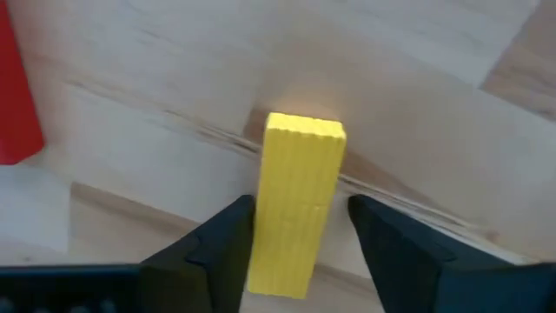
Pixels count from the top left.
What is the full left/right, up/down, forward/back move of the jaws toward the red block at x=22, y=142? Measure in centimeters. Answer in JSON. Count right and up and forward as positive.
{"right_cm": -9.2, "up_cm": 2.9, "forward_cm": -1.3}

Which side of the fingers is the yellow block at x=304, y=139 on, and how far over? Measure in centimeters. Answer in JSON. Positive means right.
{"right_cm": -0.5}

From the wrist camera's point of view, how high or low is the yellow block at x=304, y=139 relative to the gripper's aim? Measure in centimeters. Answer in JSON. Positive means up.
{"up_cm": 3.3}

